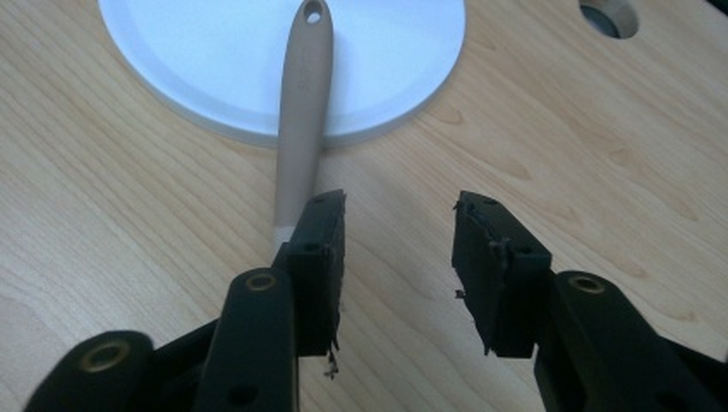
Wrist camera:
The spatula handle seen at x=304, y=129 closer than point x=560, y=339? (yes/no)
Answer:
No
Is it point x=663, y=136 or point x=512, y=187 that's closer to the camera? Reply in plain English.
Answer:
Point x=512, y=187 is in front.
Which is more close to camera, point x=630, y=280 or point x=699, y=76? Reply in plain English.
Answer:
Point x=630, y=280 is closer to the camera.
For this image, determine the depth of point x=301, y=52. Measure in mm. Reply in plain English.
Answer:
I'd say 174 millimeters.
Distance of point x=311, y=127 from the lens, in mm? Reply in plain English.
Answer:
Depth: 169 millimeters.
how far apart the spatula handle seen at x=304, y=129 and point x=512, y=187
Measure in mm. Reply in plain English.
Answer:
Around 120 millimeters.
